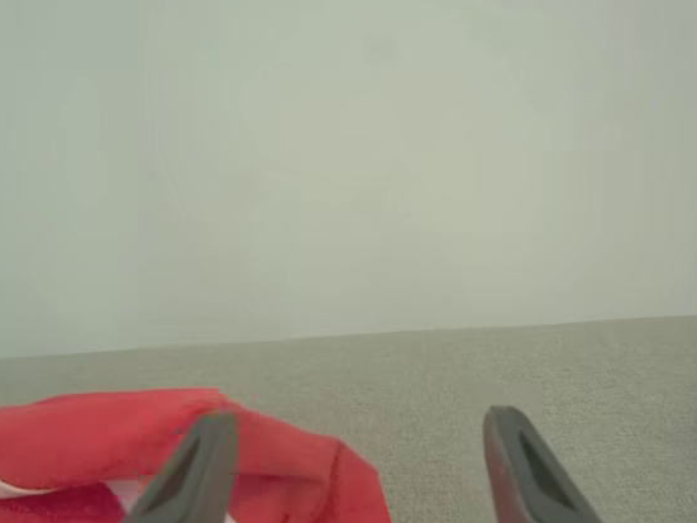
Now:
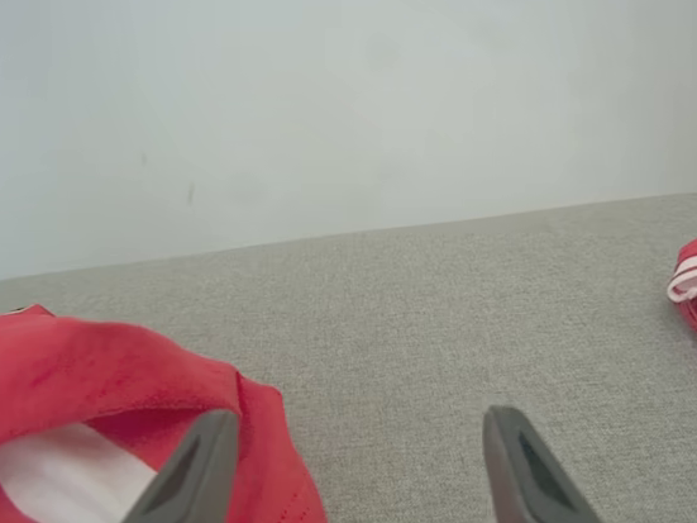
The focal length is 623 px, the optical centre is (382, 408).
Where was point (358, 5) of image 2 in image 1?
[442, 136]
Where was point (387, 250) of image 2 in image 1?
[459, 352]
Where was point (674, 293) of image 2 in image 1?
out of view
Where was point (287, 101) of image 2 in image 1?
[372, 212]
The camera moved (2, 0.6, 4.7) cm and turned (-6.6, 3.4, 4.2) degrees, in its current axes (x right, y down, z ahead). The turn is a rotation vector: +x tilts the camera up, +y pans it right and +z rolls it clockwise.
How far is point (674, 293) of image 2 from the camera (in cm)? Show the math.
Same point in image 1: out of view, so can't triangulate
Estimated depth ≈ 26.3 cm
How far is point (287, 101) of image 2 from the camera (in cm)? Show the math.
Same point in image 1: (372, 212)
Lens distortion: small
Without the rotation = (372, 212) rotated by (6.6, -3.4, -4.2) degrees = (316, 132)
Disparity in y = 132 − 101 = 31 px
Pixels from centre = 132 − 408 = -276 px
Depth = (focal length × move down − pixels from centre × move ahead) ÷ disparity = (623 × 0.6 − (-276) × 4.7) ÷ 31 = (373.8 − (-1297.2)) ÷ 31 = 1671 ÷ 31 = 53.9 cm
